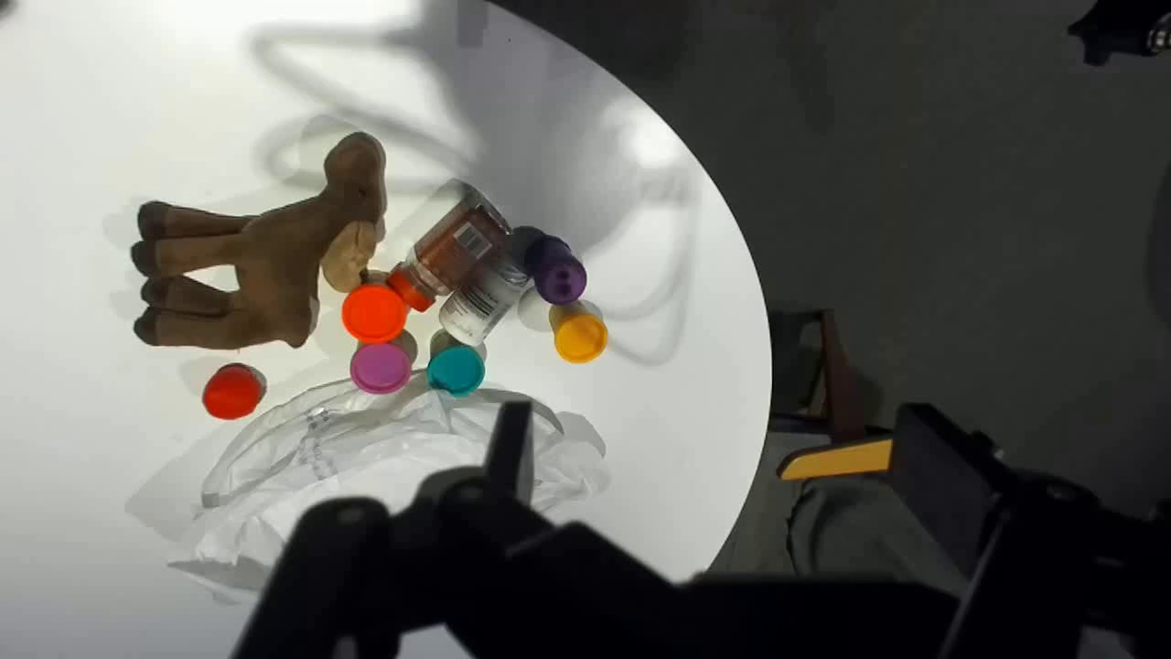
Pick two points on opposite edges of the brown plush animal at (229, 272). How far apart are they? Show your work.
True span: about 19.3 cm
Opposite edges: (144, 301), (383, 220)
Apparent span = sqrt((383 - 144)^2 + (301 - 220)^2) = 252 px
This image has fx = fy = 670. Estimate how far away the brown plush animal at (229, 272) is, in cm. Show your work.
Depth = focal length * true span / apparent span = 670 * 19.3 / 252 = 51.3 cm
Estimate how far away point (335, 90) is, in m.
0.512
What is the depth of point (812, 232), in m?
1.609
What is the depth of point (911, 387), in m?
1.955
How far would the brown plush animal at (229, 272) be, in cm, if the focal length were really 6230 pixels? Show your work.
Depth = focal length * true span / apparent span = 6230 * 19.3 / 252 = 477.1 cm
